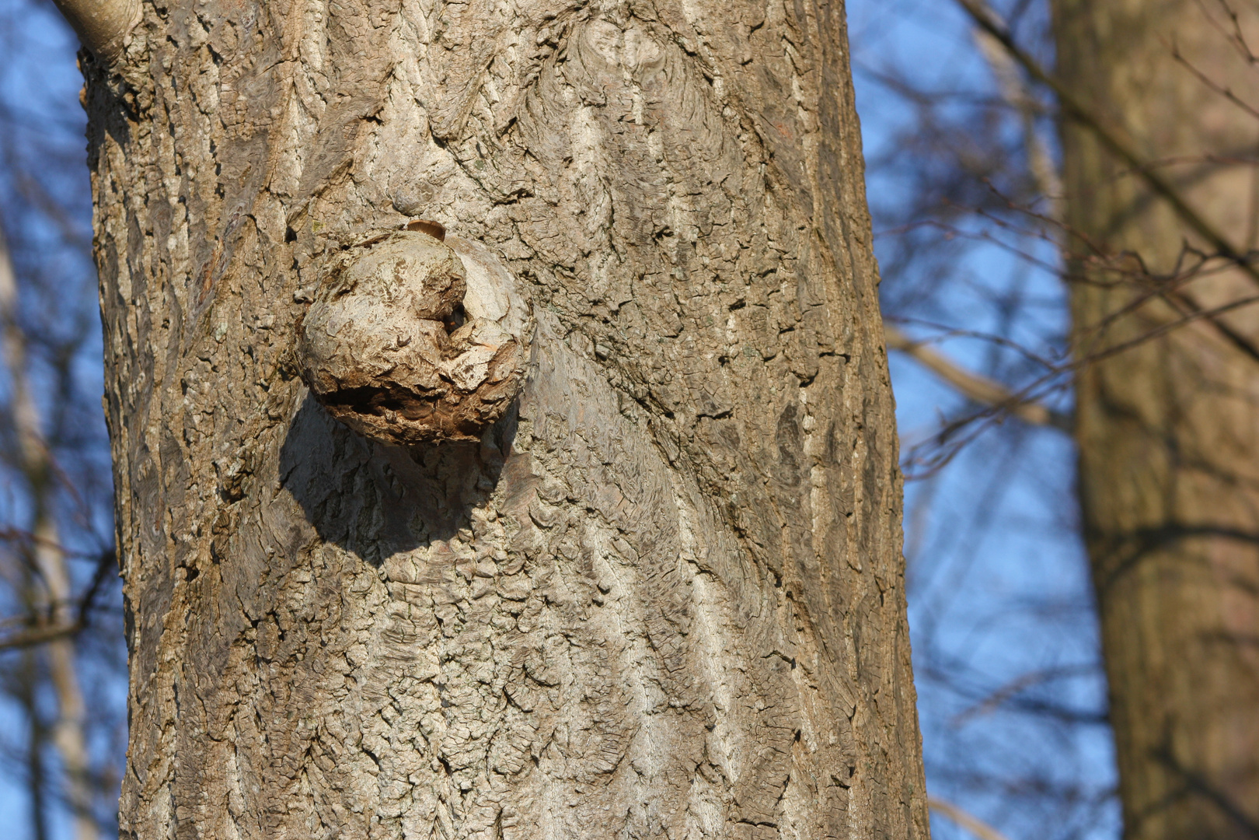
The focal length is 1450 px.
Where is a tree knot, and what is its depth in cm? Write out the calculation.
Pixel: (414, 337)
Edges: (298, 335), (528, 340)
Apparent size = sqrt((528 - 298)^2 + (340 - 335)^2) = 230 px
Actual size ≈ 12.0 cm
Distance = focal length * actual size / apparent size = 1450 * 12.0 / 230 = 75.7 cm
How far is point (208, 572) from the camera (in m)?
0.852
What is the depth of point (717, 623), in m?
0.821
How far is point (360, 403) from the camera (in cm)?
76.0
